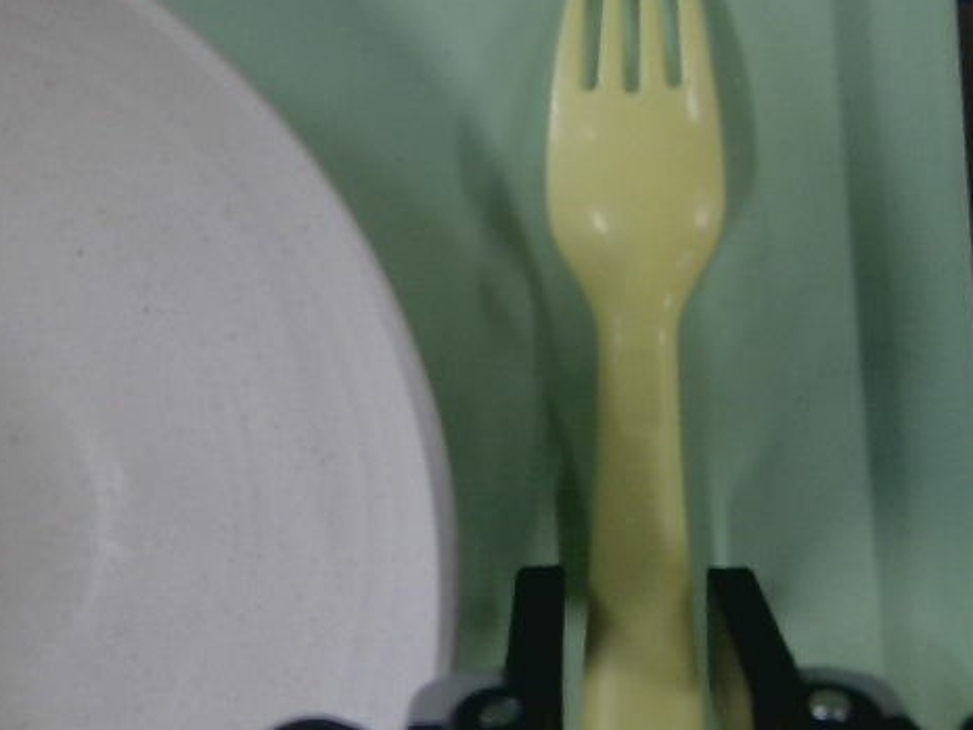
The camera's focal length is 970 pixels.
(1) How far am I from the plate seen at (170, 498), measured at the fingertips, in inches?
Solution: roughly 3.2 inches
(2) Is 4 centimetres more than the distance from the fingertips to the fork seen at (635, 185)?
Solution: nope
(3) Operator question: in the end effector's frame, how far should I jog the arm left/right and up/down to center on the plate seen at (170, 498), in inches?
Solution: 3.1 inches left; 0.8 inches up
